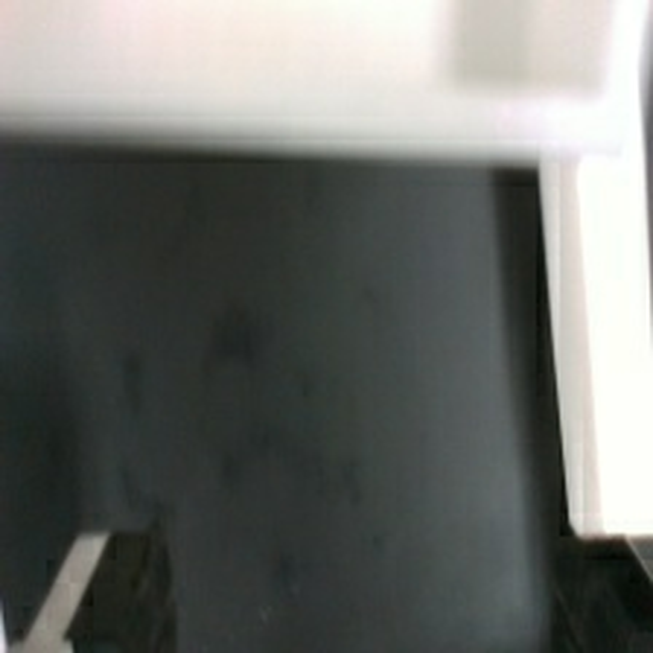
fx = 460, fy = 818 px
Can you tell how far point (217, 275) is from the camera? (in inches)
It's roughly 7.1 inches from the lens.
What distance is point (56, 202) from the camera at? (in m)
Estimated at 0.176 meters.
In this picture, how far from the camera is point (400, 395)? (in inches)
Approximately 7.5 inches.
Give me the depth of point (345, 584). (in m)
Point (345, 584) sits about 0.200 meters away.
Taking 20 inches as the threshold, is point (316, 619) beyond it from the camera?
no
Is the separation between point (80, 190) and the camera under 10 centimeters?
no
